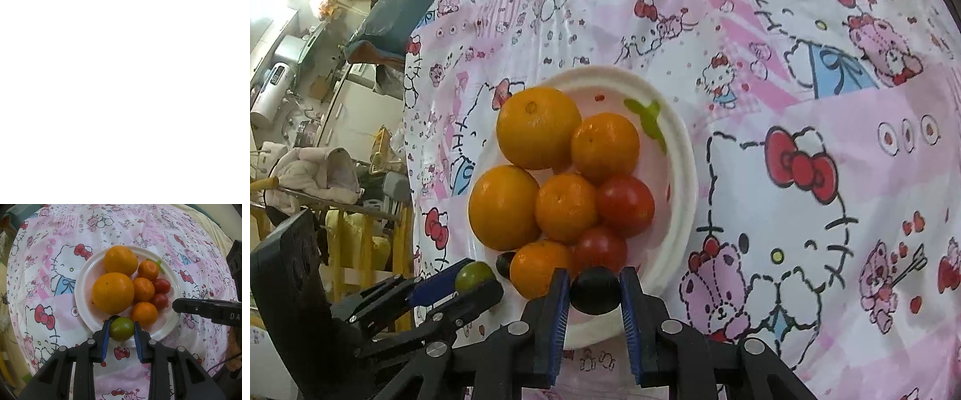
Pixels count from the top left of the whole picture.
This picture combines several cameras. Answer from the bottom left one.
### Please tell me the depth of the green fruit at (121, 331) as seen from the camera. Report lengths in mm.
105 mm

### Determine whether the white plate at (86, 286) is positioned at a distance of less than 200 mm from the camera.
yes

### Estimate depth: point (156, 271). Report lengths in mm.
168 mm

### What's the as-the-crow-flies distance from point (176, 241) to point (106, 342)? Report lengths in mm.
345 mm

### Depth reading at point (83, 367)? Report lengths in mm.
50 mm

